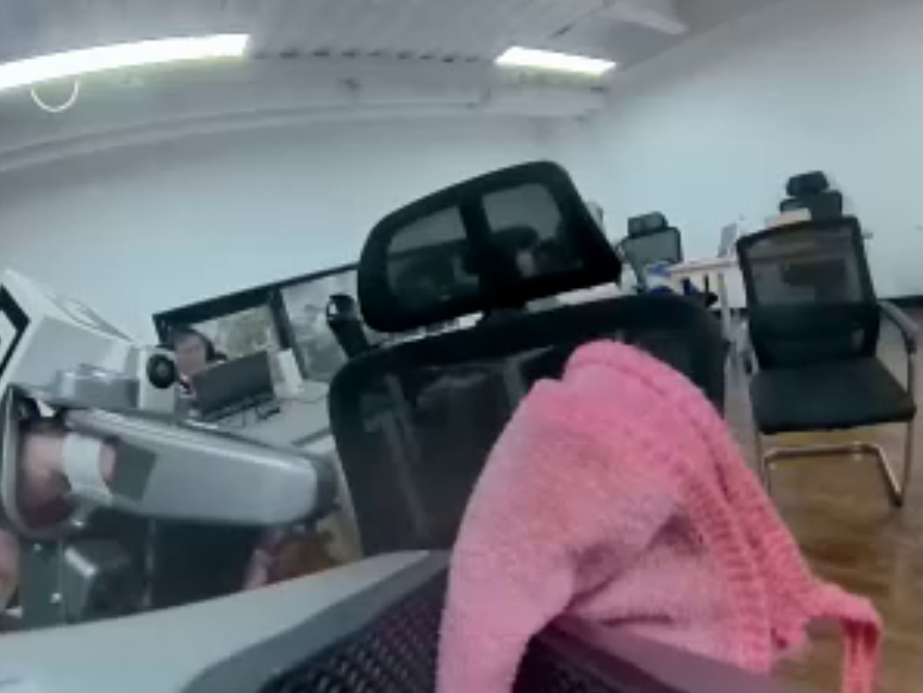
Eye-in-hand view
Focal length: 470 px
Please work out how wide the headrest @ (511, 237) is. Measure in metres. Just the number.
0.161

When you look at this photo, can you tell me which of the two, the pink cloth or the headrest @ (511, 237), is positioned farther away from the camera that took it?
headrest

